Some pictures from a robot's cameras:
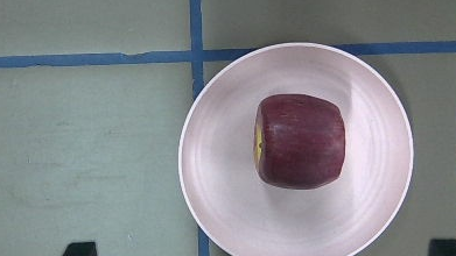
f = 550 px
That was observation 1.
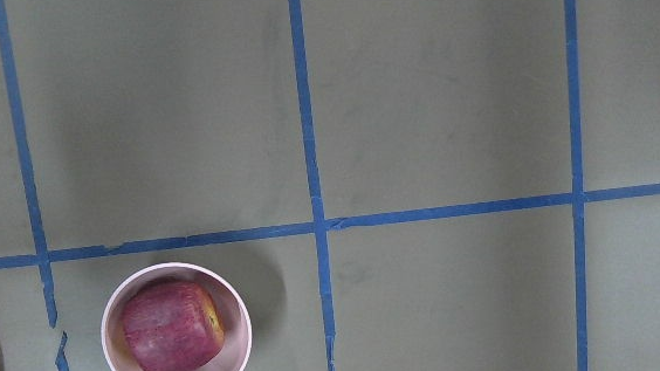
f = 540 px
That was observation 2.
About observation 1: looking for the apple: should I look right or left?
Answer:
right
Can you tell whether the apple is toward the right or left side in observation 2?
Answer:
left
